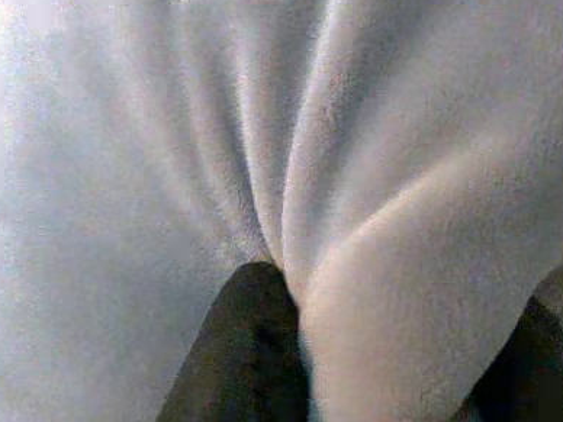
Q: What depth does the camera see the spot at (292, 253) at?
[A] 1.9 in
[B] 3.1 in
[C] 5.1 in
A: [B] 3.1 in
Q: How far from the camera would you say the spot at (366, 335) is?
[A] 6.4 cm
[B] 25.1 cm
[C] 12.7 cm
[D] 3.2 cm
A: [A] 6.4 cm
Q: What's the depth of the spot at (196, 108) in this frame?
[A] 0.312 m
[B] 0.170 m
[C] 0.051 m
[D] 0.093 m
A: [D] 0.093 m
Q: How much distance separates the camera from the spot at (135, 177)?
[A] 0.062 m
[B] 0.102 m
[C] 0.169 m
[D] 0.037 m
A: [B] 0.102 m
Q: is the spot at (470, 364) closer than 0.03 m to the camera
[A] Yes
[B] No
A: [B] No
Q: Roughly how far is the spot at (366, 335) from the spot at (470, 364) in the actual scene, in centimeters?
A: 1.2 cm
